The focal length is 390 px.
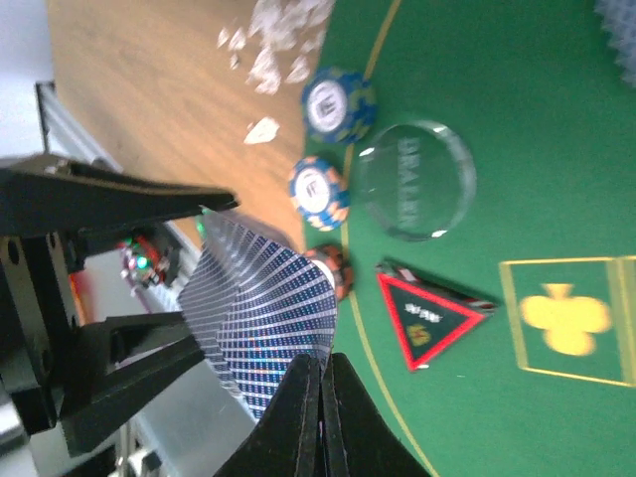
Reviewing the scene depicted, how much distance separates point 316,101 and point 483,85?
89 millimetres

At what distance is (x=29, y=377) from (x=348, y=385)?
10.9 cm

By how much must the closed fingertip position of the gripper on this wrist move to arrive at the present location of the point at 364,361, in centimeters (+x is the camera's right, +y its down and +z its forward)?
(3.0, 4.9, 16.8)

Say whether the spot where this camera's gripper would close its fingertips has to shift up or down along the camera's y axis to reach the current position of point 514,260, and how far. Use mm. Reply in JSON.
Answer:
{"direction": "up", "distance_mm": 23}

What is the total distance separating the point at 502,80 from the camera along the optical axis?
0.160 metres

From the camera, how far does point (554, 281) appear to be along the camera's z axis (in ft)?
0.551

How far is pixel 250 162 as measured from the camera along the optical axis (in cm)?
29.2

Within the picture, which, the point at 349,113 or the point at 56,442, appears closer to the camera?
the point at 56,442

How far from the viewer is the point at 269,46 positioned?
247 millimetres

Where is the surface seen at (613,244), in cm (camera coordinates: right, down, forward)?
(11.4, 0.2, 14.9)

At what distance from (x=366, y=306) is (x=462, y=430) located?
0.090 m

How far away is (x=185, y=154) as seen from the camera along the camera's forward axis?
35.3 cm

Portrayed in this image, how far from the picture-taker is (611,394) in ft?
0.539

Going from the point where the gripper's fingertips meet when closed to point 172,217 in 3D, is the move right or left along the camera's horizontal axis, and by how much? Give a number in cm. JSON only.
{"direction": "left", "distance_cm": 5.4}

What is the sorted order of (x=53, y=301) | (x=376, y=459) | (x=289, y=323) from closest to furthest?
1. (x=376, y=459)
2. (x=289, y=323)
3. (x=53, y=301)

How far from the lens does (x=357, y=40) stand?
0.202 m

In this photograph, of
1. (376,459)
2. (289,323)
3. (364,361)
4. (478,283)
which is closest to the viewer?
(376,459)

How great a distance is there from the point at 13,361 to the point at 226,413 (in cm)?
36.6

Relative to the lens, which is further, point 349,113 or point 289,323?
point 349,113

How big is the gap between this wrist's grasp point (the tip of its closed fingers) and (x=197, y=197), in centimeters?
8.6

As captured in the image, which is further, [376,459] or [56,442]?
[56,442]

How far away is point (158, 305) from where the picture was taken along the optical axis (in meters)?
0.494

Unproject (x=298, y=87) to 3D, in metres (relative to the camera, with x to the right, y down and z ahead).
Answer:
(-0.013, -0.094, 0.240)

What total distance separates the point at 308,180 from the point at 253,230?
0.123 m

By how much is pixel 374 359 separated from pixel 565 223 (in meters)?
0.146

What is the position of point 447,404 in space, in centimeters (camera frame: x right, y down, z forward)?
(7.5, 9.6, 22.6)

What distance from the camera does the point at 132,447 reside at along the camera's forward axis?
0.804 metres
